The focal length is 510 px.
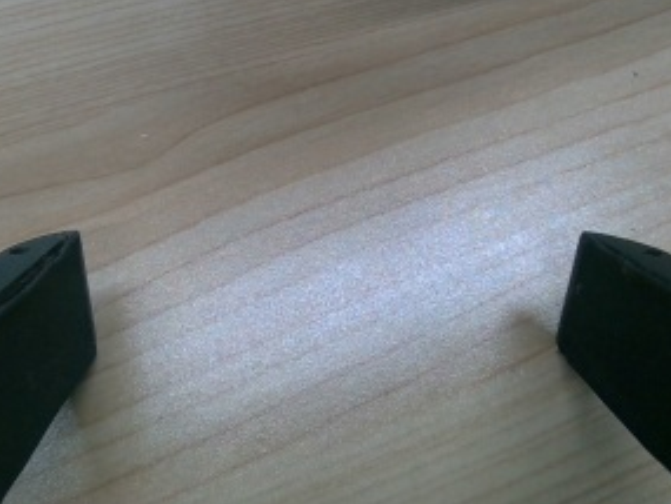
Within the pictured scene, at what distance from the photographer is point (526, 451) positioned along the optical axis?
0.310 ft

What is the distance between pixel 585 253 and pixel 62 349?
85mm

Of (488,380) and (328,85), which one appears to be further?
(328,85)

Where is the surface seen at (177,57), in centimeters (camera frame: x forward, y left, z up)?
(12.6, 4.0, 4.9)

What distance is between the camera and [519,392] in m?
0.099

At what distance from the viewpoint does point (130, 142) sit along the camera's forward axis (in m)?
0.114

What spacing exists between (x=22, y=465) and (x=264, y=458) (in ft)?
0.129

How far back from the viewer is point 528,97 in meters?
0.129

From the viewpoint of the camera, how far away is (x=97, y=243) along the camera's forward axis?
10.4cm

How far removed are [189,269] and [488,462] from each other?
67mm

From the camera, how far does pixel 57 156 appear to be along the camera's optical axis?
11.1cm

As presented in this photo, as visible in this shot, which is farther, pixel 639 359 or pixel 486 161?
pixel 486 161

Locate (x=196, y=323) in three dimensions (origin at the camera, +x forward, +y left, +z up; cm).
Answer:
(9.9, 2.7, -1.4)

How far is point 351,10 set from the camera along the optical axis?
0.137m

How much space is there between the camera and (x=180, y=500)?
85 mm

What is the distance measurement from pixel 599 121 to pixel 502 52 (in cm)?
2.9

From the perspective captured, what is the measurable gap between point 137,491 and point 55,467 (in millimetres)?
15

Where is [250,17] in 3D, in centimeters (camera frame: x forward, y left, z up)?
(13.3, 2.2, 6.1)

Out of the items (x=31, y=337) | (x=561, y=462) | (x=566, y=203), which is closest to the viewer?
(x=31, y=337)

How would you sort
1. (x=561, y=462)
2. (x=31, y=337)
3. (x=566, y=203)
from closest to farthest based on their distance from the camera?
(x=31, y=337) → (x=561, y=462) → (x=566, y=203)

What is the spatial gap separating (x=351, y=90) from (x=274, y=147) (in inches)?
0.99

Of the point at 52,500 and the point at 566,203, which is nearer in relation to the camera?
the point at 52,500

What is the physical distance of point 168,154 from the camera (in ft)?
0.374
